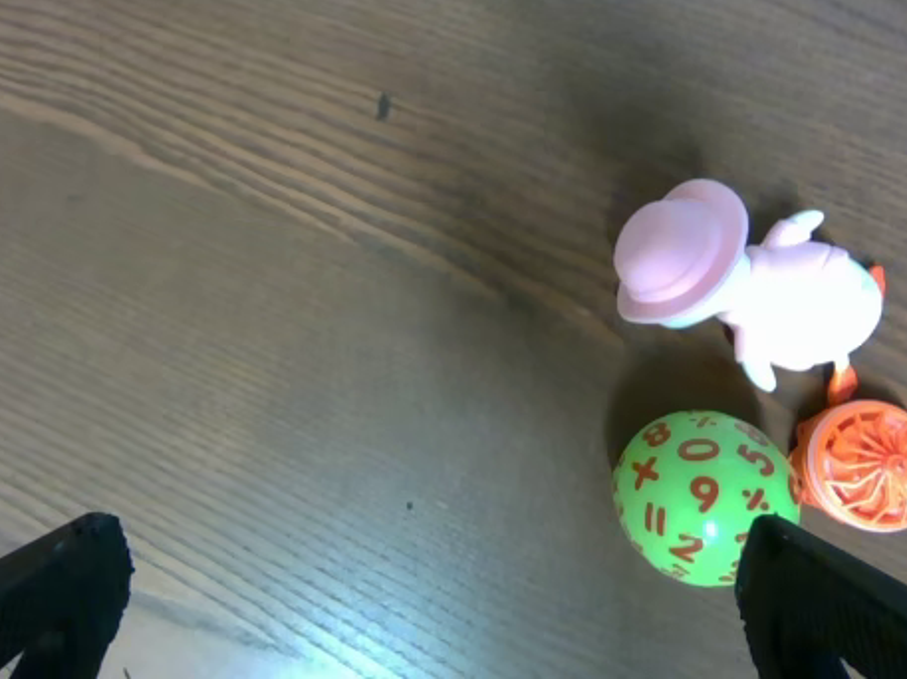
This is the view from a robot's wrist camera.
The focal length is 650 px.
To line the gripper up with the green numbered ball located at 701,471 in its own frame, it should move 3.9 in right and 2.9 in down.
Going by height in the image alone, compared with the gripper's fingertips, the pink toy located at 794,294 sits higher.
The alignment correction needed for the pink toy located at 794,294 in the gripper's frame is 6.0 in right and 1.2 in down.
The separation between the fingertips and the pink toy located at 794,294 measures 8.9 in.
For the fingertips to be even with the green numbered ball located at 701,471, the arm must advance 4.3 in.
